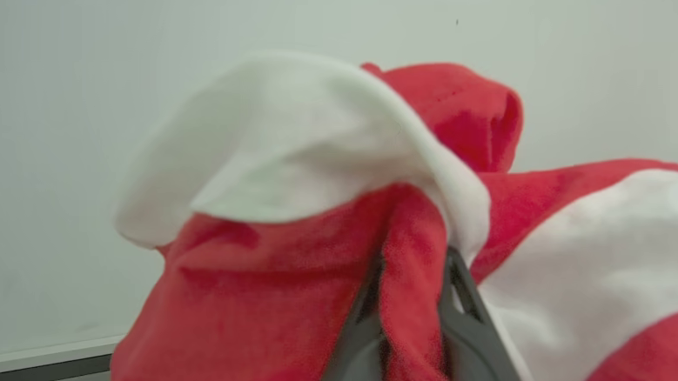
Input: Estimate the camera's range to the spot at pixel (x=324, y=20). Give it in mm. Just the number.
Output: 599
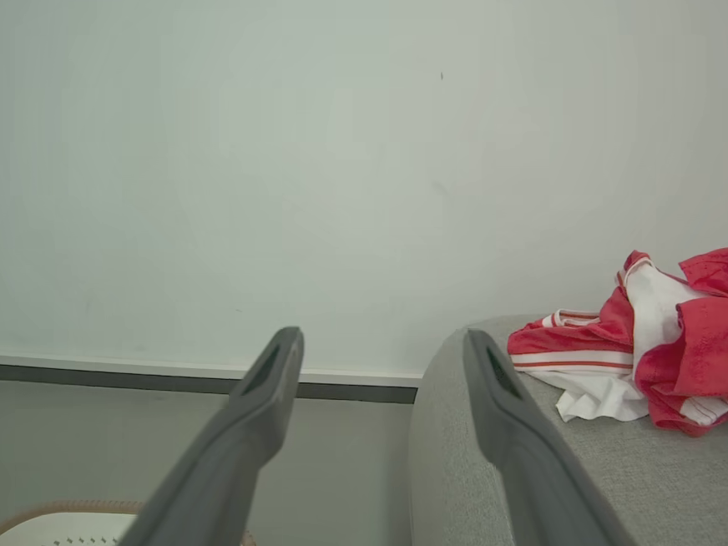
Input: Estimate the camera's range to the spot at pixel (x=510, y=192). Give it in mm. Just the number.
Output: 649
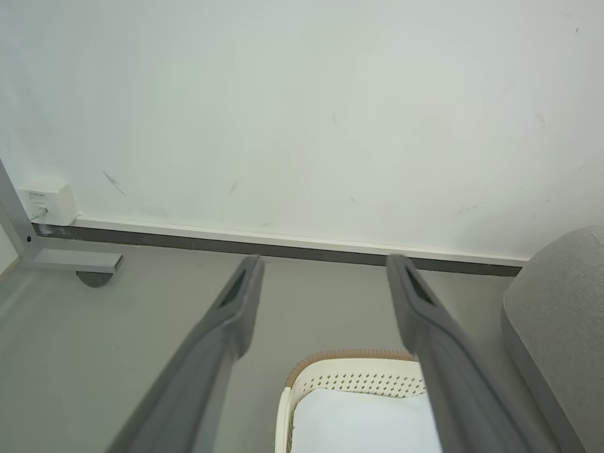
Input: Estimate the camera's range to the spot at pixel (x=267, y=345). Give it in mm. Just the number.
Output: 620
